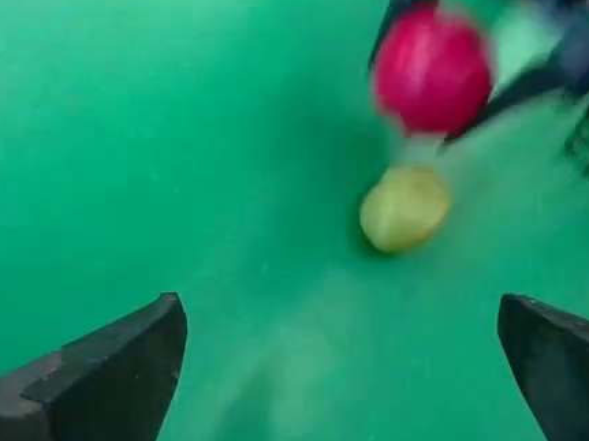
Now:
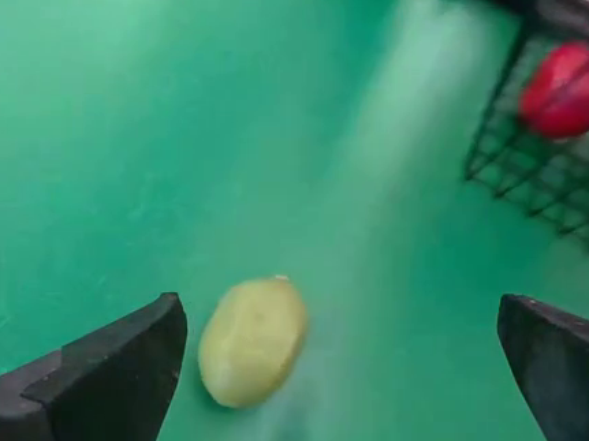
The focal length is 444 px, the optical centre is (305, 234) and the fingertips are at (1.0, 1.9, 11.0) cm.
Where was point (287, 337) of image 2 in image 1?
[434, 216]
